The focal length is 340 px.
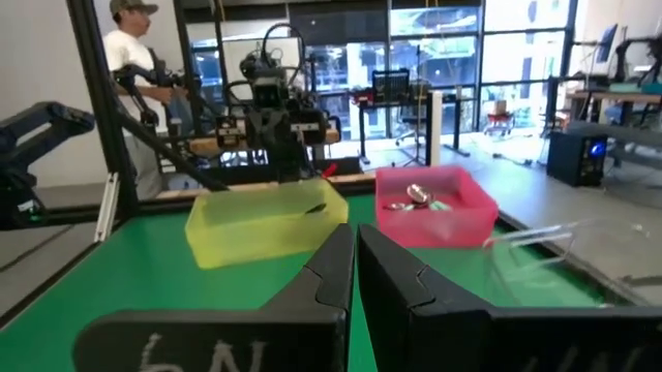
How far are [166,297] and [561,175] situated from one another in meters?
3.657

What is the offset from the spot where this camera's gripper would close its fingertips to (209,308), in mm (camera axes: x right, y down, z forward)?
(-159, 138, 309)

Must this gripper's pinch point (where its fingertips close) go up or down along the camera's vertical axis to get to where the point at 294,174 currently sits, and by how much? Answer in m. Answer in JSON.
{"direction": "up", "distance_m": 0.039}

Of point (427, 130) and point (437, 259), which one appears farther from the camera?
point (427, 130)

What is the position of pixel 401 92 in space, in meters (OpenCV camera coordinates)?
(0.870, -1.082, 3.999)

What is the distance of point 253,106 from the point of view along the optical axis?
58.2cm

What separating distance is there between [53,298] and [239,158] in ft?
4.101

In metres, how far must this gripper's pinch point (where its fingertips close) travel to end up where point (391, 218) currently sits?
0.416

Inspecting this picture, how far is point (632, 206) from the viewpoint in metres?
2.543

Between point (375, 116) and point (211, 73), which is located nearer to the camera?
point (211, 73)

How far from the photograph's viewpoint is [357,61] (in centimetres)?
431.2

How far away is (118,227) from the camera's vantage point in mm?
692

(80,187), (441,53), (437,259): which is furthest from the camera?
(441,53)

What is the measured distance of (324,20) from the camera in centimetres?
412.0

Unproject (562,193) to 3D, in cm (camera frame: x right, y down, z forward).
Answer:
(202.4, 9.0, 289.0)

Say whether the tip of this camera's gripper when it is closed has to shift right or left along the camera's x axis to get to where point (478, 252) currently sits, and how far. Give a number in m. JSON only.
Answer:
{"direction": "right", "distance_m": 0.213}

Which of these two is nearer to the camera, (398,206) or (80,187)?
(398,206)

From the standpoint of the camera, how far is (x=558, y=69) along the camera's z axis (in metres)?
4.621

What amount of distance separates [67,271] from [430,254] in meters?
0.574

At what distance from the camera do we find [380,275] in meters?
0.080

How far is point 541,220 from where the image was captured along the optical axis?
7.943ft

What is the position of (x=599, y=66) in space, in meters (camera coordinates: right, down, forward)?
(2.844, -1.227, 3.493)

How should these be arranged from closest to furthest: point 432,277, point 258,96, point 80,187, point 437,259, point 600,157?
1. point 432,277
2. point 437,259
3. point 258,96
4. point 600,157
5. point 80,187

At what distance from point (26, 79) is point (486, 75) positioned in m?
5.314

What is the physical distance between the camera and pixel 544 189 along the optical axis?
299.9cm

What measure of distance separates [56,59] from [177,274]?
3.832 meters

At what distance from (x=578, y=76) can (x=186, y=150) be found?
3.911 meters
